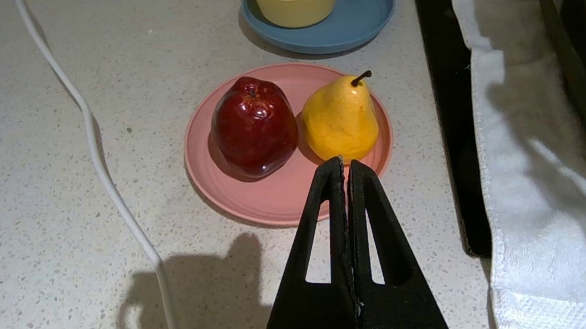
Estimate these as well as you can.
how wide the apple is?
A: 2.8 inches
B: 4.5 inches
A
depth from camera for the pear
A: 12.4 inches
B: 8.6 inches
A
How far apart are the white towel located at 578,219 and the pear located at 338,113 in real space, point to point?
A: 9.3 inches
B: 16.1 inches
A
